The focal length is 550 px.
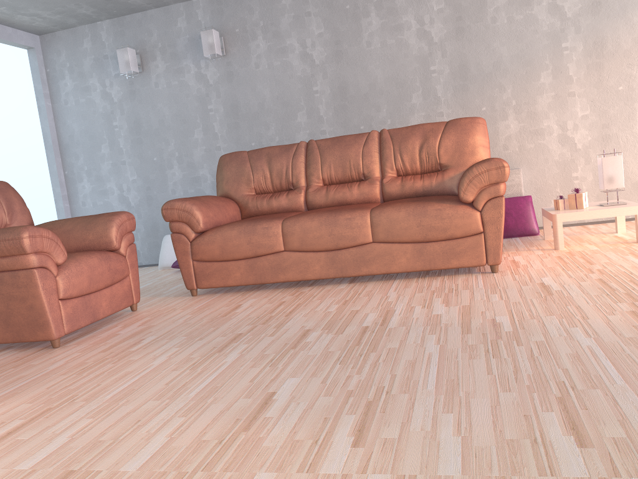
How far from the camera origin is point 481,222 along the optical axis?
10.3 feet

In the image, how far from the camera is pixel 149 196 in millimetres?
5577

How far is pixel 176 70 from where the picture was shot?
5.32 metres

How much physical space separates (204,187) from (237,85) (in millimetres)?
1027

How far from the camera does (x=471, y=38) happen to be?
4.63 meters

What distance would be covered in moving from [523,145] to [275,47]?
2.36 meters

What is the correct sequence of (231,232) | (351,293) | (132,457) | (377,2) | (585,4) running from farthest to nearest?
1. (377,2)
2. (585,4)
3. (231,232)
4. (351,293)
5. (132,457)

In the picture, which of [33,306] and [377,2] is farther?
[377,2]

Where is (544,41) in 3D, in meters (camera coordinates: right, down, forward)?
(1.84, -1.61, 4.50)

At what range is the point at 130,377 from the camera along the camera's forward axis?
215 cm

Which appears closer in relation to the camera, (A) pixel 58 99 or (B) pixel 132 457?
(B) pixel 132 457

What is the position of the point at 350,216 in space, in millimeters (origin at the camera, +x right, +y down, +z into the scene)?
(189, -137, 3320)

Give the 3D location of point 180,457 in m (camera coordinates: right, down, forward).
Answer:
(-0.36, 0.56, 1.43)

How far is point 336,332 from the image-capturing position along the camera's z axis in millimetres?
2397

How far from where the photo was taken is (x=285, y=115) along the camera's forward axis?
16.8 feet

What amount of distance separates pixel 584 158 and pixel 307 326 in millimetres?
3181

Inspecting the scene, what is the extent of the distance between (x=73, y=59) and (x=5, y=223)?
2924mm

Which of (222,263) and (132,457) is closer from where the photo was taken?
(132,457)

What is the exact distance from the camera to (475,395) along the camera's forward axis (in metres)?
1.57

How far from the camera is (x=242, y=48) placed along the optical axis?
16.8 ft

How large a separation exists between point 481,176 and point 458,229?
322 millimetres

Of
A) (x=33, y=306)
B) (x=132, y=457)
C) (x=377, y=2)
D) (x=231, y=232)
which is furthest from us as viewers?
(x=377, y=2)

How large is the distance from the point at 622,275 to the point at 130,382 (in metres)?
2.33
